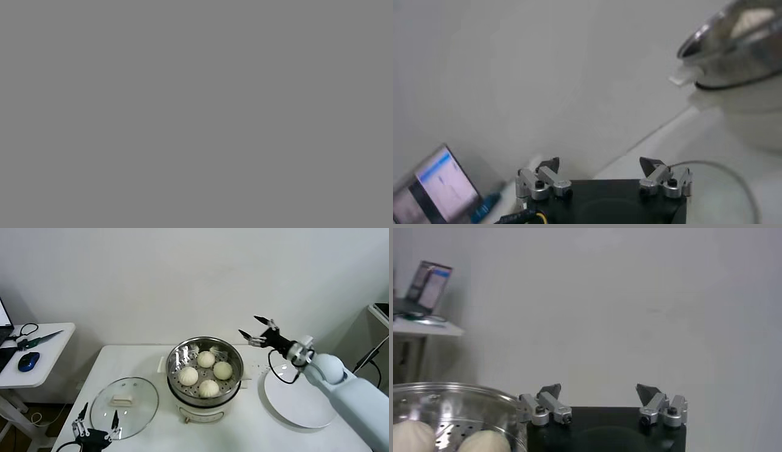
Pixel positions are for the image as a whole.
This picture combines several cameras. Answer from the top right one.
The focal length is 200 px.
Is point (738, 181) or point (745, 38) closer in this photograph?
point (745, 38)

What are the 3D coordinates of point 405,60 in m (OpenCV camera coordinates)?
(-0.683, -0.200, 0.737)

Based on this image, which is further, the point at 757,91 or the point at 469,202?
the point at 469,202

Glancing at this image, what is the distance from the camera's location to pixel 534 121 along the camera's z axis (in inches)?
29.54

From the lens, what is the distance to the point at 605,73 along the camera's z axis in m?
0.69

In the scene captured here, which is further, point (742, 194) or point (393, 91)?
point (393, 91)

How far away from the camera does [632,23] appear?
64.0cm

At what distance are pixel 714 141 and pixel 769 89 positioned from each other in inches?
8.60

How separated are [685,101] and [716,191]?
0.39 meters

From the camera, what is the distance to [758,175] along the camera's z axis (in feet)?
1.07

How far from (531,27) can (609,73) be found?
30.6 cm

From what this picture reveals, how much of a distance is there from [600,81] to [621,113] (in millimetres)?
135

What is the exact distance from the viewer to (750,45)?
0.822 feet

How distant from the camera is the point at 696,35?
445 mm

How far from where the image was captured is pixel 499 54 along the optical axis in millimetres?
702

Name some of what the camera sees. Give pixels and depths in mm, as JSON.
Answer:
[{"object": "steamer", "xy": [742, 42], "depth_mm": 254}]

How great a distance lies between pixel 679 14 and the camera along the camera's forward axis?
0.62 m

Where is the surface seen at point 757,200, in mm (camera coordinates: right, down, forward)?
(252, 130, 296)
